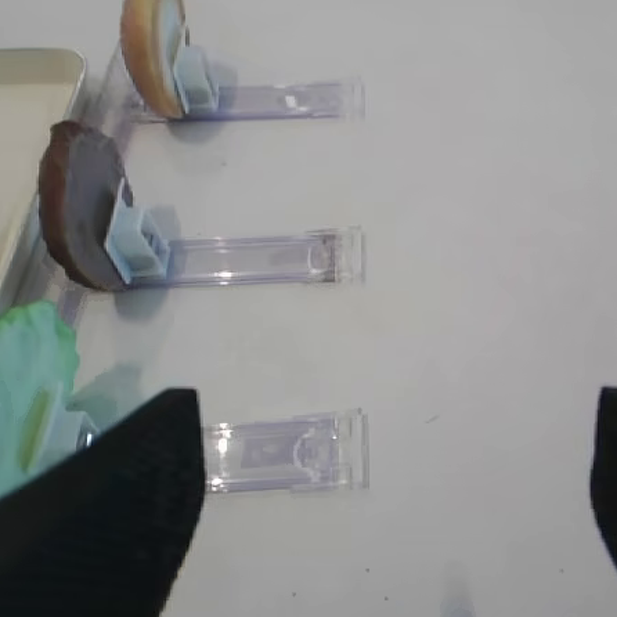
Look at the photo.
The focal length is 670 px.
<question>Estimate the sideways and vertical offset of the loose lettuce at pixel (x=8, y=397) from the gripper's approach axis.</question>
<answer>The alignment correction needed for the loose lettuce at pixel (x=8, y=397) in the tool frame is 15.6 cm left and 7.3 cm down.</answer>
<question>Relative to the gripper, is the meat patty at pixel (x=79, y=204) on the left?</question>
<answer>yes</answer>
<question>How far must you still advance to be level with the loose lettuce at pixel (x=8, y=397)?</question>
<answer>I'd say 13.6 cm.</answer>
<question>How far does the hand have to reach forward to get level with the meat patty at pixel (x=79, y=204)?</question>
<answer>23.3 cm.</answer>
